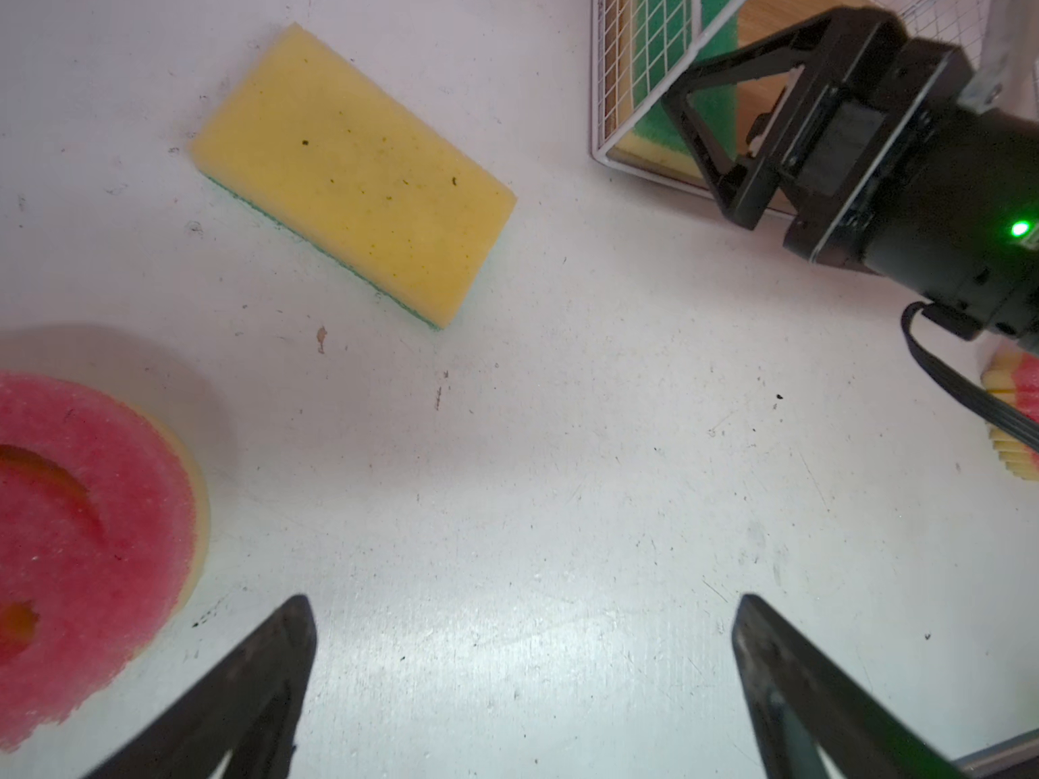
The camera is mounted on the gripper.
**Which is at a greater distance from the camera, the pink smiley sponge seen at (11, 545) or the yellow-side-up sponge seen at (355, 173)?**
the yellow-side-up sponge

